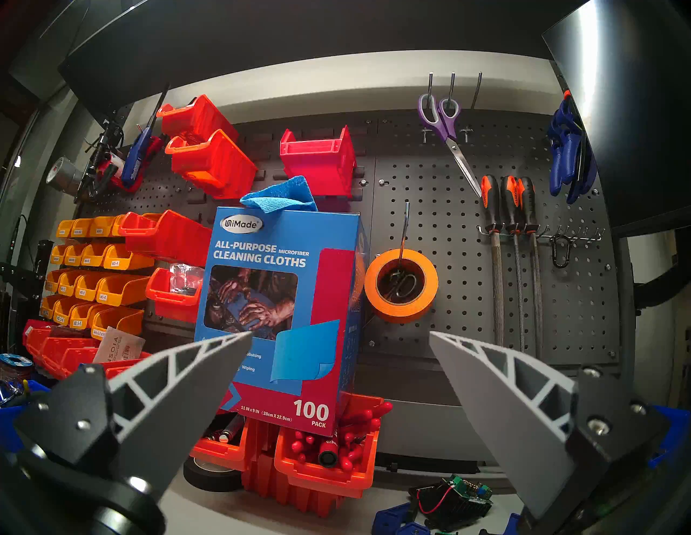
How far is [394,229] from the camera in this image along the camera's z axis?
0.48 m

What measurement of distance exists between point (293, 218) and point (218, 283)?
11.7 centimetres

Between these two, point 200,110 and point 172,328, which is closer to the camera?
point 200,110

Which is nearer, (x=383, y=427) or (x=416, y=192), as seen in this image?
(x=383, y=427)

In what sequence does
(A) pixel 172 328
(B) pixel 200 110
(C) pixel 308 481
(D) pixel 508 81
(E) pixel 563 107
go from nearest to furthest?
(C) pixel 308 481, (E) pixel 563 107, (B) pixel 200 110, (A) pixel 172 328, (D) pixel 508 81

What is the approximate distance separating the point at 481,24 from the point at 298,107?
0.52 metres

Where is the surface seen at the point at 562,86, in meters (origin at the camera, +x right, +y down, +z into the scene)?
(0.545, -0.438, 0.505)

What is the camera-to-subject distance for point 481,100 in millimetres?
628

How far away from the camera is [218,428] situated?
0.30 metres

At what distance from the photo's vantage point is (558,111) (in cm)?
37.1

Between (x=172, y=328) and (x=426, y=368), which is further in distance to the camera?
(x=172, y=328)

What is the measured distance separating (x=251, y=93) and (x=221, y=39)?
0.25 m

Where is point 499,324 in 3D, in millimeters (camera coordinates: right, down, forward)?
(249, 94, 391)

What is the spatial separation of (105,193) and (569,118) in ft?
3.71

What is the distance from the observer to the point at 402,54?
2.340ft

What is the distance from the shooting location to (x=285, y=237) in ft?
0.97

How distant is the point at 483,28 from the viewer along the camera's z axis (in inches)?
17.92

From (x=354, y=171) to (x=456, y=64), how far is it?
20.52 inches

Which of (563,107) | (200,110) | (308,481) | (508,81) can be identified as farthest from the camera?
(508,81)

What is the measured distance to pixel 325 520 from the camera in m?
0.29

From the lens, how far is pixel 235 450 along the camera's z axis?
26.0 centimetres

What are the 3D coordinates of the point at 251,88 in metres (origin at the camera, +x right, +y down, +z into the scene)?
(-0.297, -0.584, 0.800)

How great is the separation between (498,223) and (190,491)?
0.62 metres
